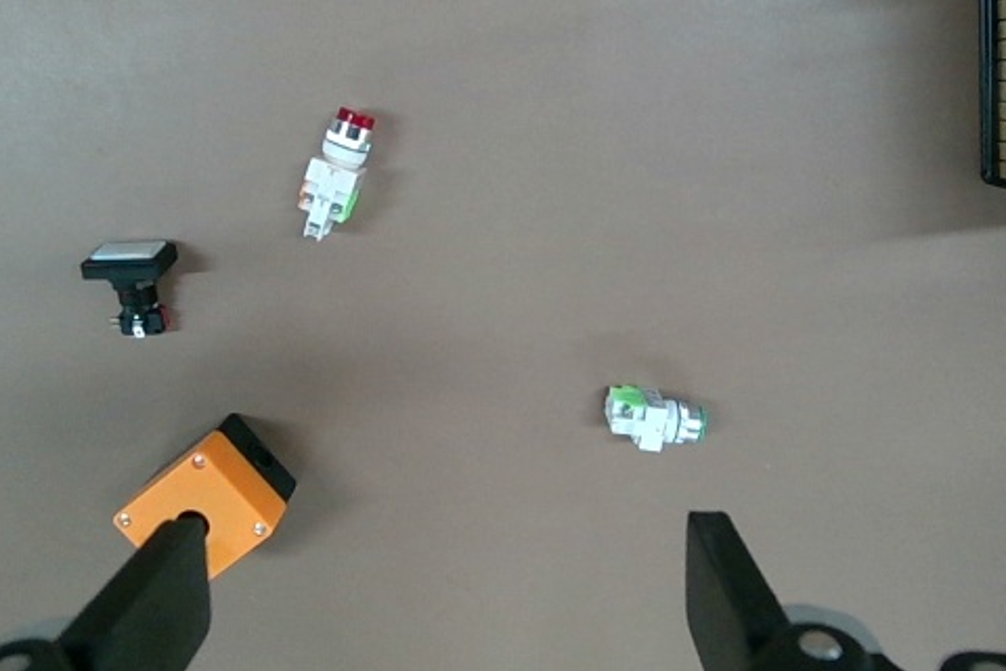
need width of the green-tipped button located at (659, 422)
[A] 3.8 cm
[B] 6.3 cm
[A] 3.8 cm

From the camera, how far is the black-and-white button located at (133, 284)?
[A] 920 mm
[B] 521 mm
[B] 521 mm

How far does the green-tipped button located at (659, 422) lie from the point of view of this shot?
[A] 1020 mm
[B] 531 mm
[B] 531 mm

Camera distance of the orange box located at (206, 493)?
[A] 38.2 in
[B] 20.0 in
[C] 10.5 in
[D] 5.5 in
[B] 20.0 in

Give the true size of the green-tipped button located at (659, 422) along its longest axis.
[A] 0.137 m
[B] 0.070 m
[B] 0.070 m

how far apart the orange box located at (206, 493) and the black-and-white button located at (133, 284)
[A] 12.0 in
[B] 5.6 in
[B] 5.6 in

